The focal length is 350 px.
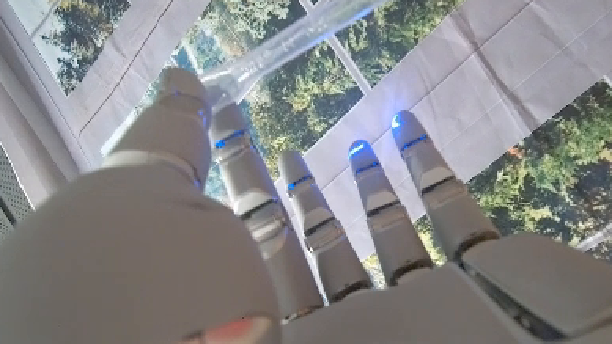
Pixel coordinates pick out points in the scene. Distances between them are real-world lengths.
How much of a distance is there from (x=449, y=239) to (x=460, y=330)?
53 mm

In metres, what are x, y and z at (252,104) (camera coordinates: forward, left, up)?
(0.498, 0.069, 0.081)

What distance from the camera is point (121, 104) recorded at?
0.596 metres

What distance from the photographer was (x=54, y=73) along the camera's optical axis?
2.148 feet

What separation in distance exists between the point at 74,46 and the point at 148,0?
16.6 centimetres

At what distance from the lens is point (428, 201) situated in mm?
126

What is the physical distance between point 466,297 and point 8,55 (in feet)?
2.804

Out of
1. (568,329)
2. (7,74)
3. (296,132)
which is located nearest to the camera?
(568,329)

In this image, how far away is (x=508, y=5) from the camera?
36.4 cm

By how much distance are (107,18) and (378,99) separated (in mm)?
441

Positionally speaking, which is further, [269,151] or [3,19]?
[3,19]

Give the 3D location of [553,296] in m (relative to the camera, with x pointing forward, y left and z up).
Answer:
(0.055, -0.043, -0.020)

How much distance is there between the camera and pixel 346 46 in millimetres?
438

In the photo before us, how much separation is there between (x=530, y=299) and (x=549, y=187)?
14.63 inches

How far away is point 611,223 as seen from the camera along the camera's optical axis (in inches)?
13.12

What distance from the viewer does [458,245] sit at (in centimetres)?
10.3

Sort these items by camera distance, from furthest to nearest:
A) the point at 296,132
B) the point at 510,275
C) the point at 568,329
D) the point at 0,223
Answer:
the point at 0,223, the point at 296,132, the point at 510,275, the point at 568,329

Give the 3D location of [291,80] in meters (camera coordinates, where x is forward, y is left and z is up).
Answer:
(0.471, 0.015, 0.105)

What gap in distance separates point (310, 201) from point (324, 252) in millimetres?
30

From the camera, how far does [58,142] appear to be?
2.180ft

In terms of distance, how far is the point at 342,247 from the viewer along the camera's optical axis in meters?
0.135

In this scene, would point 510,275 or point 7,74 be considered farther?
point 7,74

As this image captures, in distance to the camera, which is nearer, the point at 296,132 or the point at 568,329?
the point at 568,329
